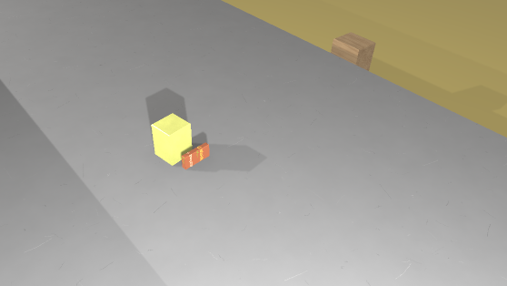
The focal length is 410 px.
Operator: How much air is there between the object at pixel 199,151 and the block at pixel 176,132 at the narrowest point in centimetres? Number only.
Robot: 1.6
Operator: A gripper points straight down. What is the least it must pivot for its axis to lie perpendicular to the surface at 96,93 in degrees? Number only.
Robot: 0
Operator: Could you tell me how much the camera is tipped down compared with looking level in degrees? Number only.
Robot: 39
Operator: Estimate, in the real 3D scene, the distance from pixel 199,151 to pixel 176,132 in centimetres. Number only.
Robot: 5.9
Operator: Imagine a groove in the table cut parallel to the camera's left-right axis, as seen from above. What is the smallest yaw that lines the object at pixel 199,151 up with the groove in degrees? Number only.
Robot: 46
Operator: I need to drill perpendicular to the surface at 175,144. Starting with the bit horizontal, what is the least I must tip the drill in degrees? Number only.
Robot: 0
